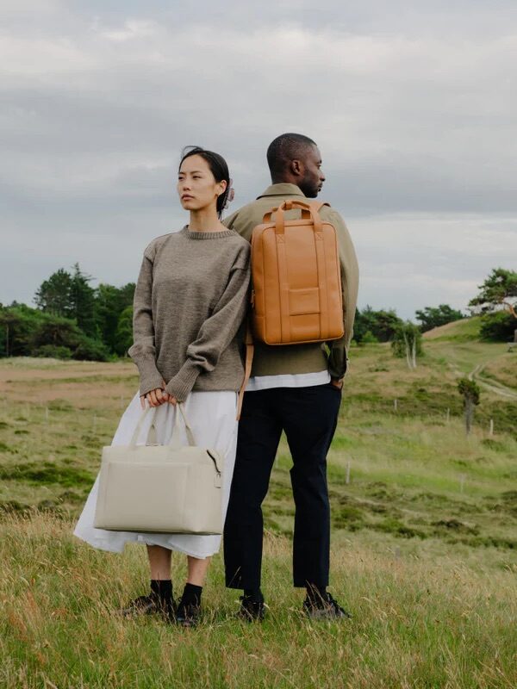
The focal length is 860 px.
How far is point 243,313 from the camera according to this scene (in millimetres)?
4281

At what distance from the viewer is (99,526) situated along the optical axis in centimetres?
403

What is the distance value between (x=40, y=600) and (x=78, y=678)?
126 centimetres

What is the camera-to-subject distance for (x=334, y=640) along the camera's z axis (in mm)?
3885

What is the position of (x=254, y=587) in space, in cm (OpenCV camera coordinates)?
(-2, 128, 453)

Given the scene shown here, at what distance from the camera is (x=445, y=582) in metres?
6.16

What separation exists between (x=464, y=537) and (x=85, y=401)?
29.5 metres

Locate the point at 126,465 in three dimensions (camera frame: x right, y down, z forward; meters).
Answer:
(-0.62, 0.57, 4.03)

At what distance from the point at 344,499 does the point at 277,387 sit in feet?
73.1

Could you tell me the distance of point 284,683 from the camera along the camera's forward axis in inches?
126

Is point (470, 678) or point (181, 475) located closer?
point (470, 678)

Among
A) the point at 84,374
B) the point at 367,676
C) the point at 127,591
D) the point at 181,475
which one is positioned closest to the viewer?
the point at 367,676

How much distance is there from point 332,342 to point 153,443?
3.44 feet

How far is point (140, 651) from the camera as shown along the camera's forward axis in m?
3.46

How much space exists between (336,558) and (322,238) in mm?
4417

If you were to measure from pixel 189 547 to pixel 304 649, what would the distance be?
94cm

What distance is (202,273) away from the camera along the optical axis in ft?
14.0

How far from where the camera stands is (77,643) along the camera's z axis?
3529mm

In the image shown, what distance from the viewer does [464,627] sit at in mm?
4094

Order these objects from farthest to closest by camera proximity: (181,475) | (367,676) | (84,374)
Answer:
(84,374) > (181,475) > (367,676)

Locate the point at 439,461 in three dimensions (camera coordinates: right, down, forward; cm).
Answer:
(732, 471, 3475)

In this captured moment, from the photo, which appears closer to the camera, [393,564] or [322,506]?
[322,506]
